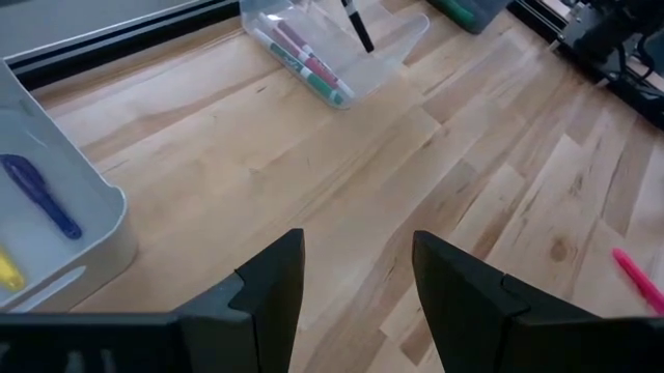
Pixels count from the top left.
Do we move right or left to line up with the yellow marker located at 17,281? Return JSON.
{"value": "left"}

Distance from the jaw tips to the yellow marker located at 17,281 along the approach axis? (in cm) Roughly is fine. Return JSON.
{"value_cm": 9}

